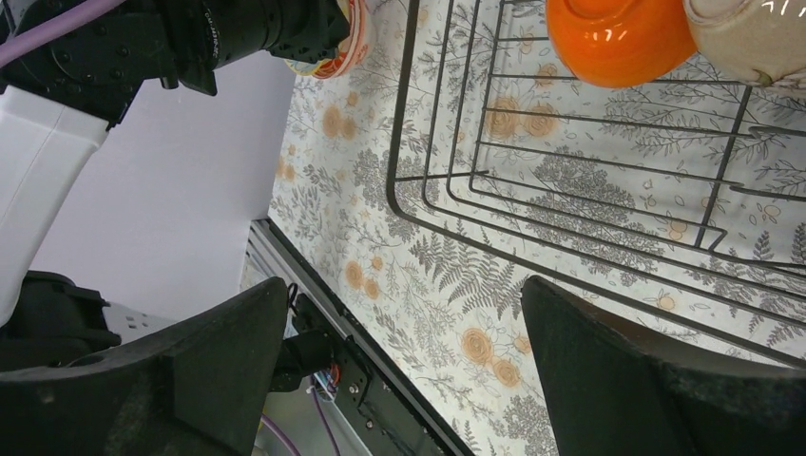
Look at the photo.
The gap between the jaw tips and the dish rack near x=561, y=171 is about 26cm.
Along the tool axis, the orange bowl near x=623, y=40 sits beyond the tool tip by 17cm.
The side of the gripper that the beige bowl near x=748, y=32 is on is the right.
Looking down the gripper's axis, the fingertips are behind the beige bowl near x=748, y=32 by 10cm.
For the fingers to line up with the orange bowl near x=623, y=40, the hand should shift 14cm right.
